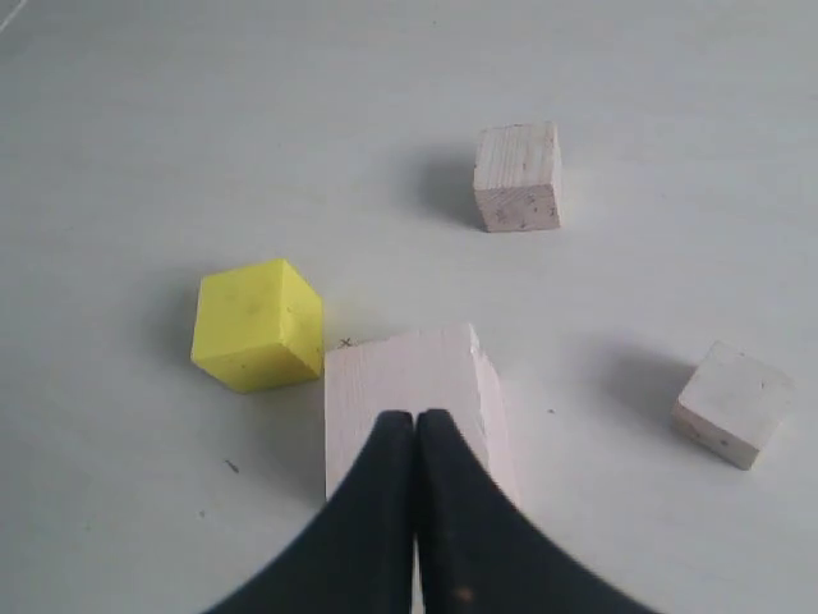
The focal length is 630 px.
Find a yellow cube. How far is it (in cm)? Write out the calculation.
Location: (257, 335)
Opposite edges: (193, 339), (321, 314)
Size in pixels = √((321 - 193)² + (339 - 314)²) = 130 px
Physical size ≈ 8.5 cm
Distance = focal length × physical size / size in pixels = 630 × 8.5 / 130 = 41.2 cm
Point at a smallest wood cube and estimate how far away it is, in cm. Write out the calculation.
Location: (518, 169)
Opposite edges: (517, 125), (517, 230)
Size in pixels = 230 - 125 = 105 px
Physical size ≈ 6.8 cm
Distance = focal length × physical size / size in pixels = 630 × 6.8 / 105 = 40.8 cm
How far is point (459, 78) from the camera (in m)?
0.519
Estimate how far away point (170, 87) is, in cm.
63.9
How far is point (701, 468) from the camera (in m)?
0.323
